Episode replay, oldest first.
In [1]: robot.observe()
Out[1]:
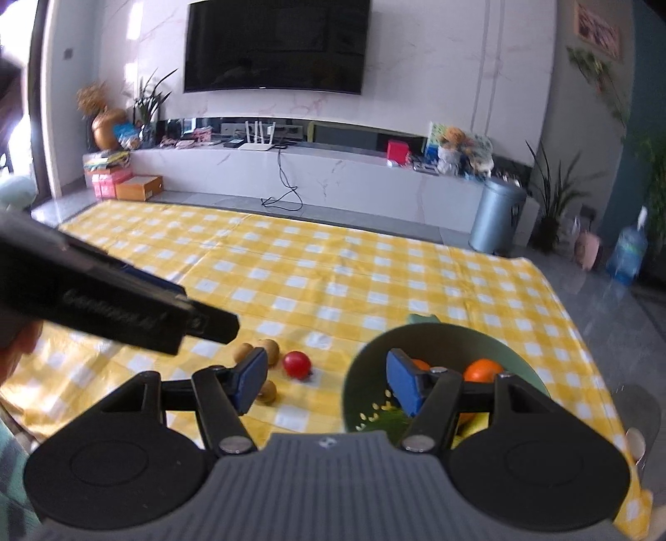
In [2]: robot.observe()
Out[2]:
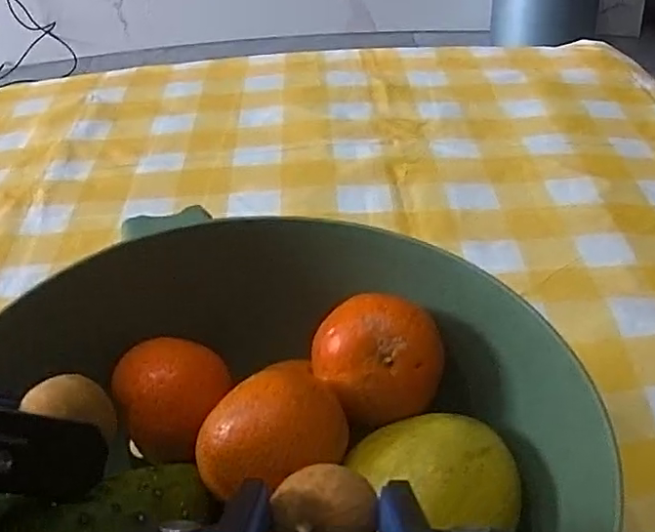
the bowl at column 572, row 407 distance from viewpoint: 0.19 metres
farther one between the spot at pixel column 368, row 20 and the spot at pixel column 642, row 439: The spot at pixel column 368, row 20
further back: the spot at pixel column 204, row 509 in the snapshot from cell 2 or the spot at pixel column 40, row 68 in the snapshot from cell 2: The spot at pixel column 40, row 68 in the snapshot from cell 2
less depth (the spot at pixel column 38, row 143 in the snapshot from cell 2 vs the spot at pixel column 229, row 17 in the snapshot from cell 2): The spot at pixel column 38, row 143 in the snapshot from cell 2
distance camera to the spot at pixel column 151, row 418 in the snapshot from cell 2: 0.23 metres
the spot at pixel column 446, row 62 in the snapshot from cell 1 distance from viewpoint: 1.42 metres
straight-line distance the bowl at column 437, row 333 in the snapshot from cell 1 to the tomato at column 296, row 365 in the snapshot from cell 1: 0.15 metres
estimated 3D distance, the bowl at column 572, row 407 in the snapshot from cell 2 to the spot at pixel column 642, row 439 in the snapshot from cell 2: 0.10 metres
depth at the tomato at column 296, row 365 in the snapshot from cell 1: 0.32 metres
